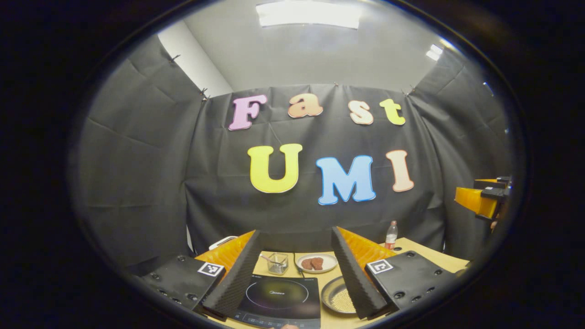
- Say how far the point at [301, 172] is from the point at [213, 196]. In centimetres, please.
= 64.4
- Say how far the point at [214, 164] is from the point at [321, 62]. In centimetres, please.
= 252.5
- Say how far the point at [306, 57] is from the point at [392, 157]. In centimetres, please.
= 238.1
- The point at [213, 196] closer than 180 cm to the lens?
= yes
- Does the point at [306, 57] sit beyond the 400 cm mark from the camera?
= no
